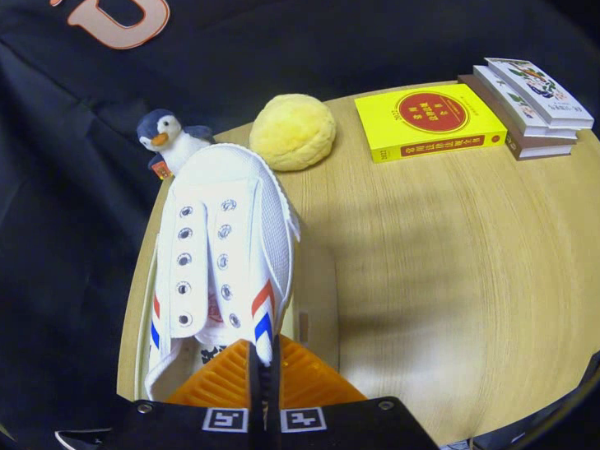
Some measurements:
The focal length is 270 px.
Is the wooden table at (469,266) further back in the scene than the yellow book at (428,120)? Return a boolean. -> False
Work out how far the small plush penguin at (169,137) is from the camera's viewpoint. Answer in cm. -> 48.1 cm.
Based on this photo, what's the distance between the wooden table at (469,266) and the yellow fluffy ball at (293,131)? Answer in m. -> 0.354 m.
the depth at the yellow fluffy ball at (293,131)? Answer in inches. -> 16.5 in.
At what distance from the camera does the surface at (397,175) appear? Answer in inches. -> 16.9 in.
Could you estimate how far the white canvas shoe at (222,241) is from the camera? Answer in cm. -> 13.9 cm.
